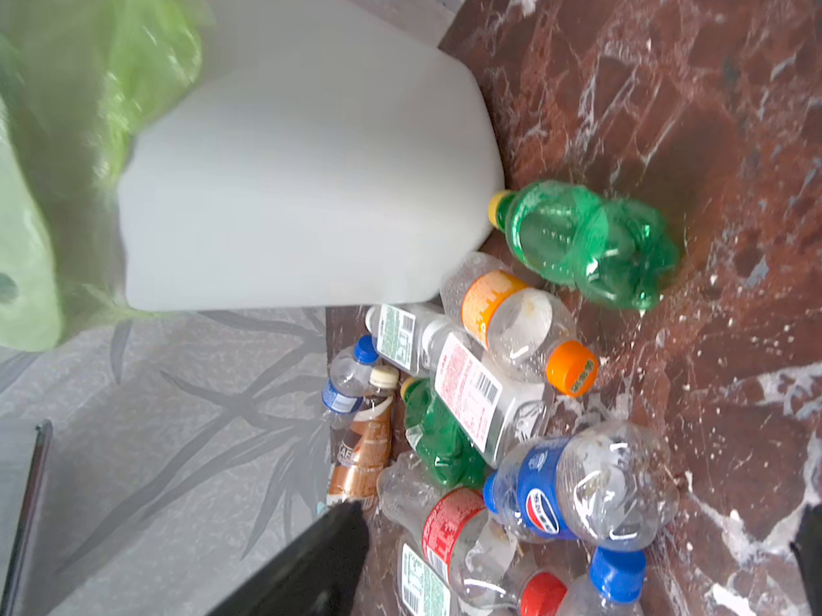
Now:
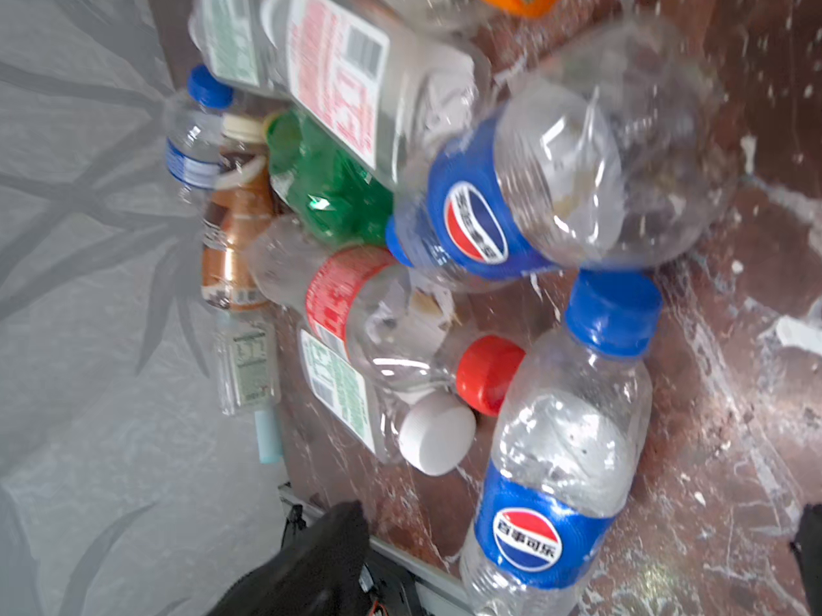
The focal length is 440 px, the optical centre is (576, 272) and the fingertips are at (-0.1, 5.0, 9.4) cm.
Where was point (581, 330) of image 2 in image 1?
[598, 583]
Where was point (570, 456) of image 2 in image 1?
out of view
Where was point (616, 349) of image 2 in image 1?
[618, 598]
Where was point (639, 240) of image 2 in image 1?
[625, 537]
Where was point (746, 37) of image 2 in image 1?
[682, 420]
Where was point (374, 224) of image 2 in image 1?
[473, 475]
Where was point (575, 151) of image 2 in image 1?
[593, 493]
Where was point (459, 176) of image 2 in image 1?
[536, 485]
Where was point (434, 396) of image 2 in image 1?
[499, 613]
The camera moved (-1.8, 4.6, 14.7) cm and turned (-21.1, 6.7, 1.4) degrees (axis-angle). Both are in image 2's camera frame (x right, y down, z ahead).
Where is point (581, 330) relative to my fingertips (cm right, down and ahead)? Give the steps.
In image 1: (598, 583)
Lens distortion: small, but non-square pixels can throw off triangulation
Estimated depth: about 14.1 cm
Right of the camera: about 0.2 cm
Down from the camera: about 1.7 cm
Offset = (right, down, depth) - fingertips = (0.2, 1.7, 14.1) - (-0.1, 5.0, 9.4) = (0.3, -3.3, 4.7) cm
Between the fingers? no
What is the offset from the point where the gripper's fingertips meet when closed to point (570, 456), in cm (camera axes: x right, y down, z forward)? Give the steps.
In image 1: out of view, so can't triangulate
Estimated depth: about 14.5 cm
Right of the camera: about -0.2 cm
Down from the camera: about 5.6 cm
Offset = (right, down, depth) - fingertips = (-0.2, 5.6, 14.5) - (-0.1, 5.0, 9.4) = (-0.1, 0.6, 5.1) cm
Between the fingers? no
